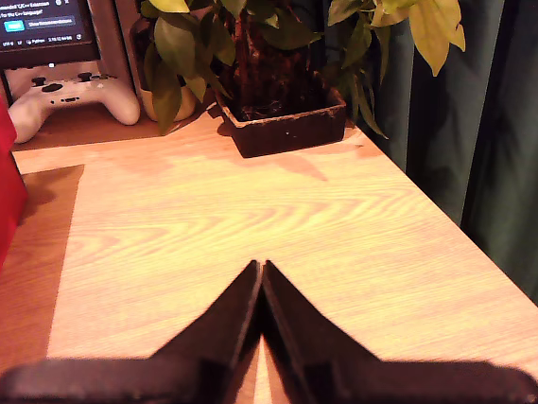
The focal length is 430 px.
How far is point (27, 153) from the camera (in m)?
0.500
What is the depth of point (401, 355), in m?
0.250
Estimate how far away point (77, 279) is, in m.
0.321
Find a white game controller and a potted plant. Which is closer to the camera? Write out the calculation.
White game controller: at (28, 113), depth ≈ 51.8 cm
Potted plant: at (231, 33), depth ≈ 44.6 cm
Depths: 44.6 < 51.8
Closer to the camera: potted plant
